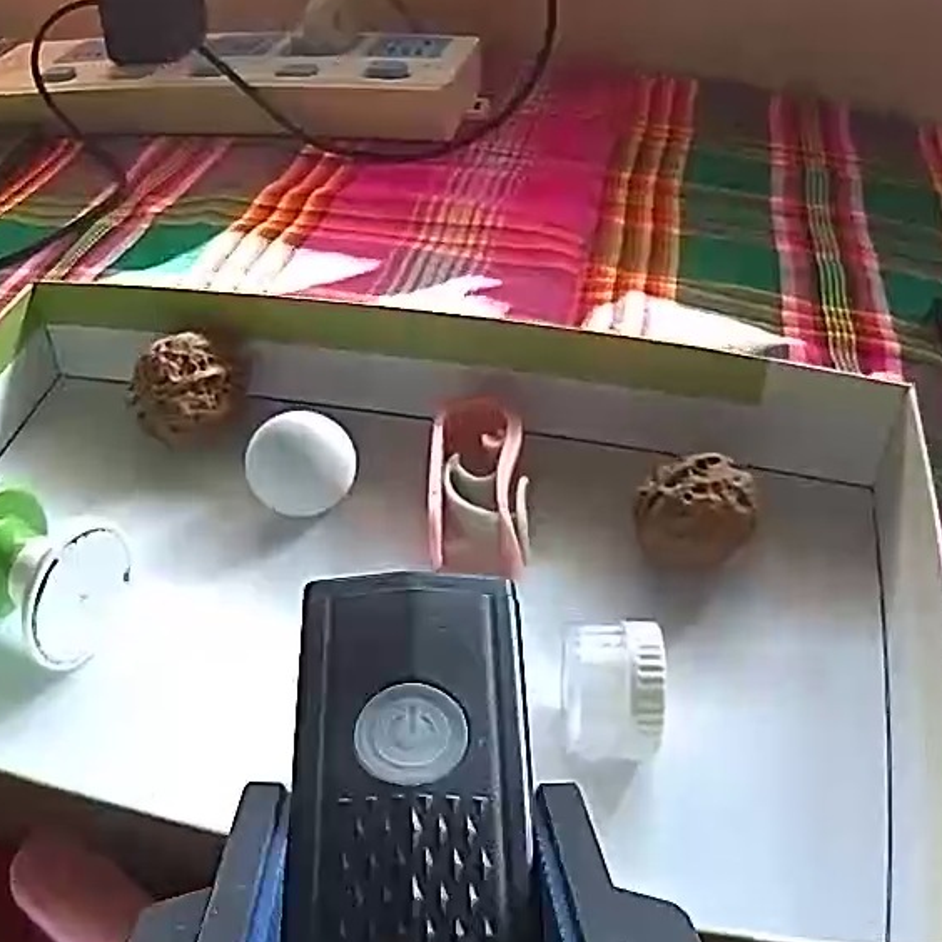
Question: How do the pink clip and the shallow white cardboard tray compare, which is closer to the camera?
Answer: the shallow white cardboard tray

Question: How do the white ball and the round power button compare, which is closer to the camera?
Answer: the round power button

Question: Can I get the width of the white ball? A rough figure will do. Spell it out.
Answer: twenty-seven millimetres

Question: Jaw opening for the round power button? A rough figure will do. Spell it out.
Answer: thirteen millimetres

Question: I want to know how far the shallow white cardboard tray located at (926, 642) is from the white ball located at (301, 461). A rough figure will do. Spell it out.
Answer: one hundred forty-five millimetres

